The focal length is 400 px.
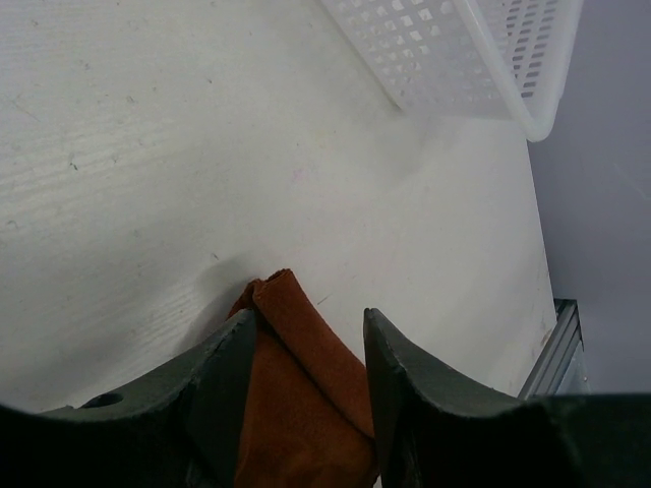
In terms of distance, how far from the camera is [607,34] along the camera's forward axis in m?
0.447

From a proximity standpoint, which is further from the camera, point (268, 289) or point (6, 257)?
point (268, 289)

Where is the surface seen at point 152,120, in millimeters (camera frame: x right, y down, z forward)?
(-86, -61, 188)

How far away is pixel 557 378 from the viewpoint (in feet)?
1.909

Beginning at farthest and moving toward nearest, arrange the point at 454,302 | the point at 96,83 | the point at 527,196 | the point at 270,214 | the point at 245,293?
the point at 527,196 → the point at 454,302 → the point at 270,214 → the point at 245,293 → the point at 96,83

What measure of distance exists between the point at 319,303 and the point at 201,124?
130mm

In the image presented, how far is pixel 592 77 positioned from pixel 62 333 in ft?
1.904

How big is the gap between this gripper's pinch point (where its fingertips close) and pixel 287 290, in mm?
65

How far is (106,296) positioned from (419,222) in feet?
0.805

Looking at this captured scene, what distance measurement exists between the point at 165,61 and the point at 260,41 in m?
0.063

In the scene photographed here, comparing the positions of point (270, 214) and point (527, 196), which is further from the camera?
point (527, 196)

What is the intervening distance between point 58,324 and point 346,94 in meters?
0.220

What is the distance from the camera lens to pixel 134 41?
7.18 inches

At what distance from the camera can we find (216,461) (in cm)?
8.9

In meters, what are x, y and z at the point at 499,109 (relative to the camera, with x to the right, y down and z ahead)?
(0.105, -0.087, 0.247)

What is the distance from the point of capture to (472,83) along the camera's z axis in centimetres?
24.0

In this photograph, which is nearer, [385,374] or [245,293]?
[385,374]

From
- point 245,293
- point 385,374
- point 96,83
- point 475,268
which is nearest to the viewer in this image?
point 385,374

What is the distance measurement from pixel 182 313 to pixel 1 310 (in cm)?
7.1

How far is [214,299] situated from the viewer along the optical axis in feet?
0.688

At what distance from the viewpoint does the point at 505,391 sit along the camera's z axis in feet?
1.519

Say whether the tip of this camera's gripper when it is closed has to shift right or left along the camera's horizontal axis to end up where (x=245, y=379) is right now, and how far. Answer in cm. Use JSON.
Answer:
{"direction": "left", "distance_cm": 1.9}

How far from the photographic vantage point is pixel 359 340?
0.287 m

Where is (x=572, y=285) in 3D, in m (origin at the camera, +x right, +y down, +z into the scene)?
(0.377, 0.059, 0.617)

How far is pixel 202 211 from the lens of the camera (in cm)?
20.6

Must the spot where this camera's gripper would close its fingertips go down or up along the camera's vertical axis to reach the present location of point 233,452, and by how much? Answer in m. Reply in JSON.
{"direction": "down", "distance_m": 0.031}

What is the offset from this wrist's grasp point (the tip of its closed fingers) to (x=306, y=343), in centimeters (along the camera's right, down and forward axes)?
(-0.6, 2.8, 6.8)
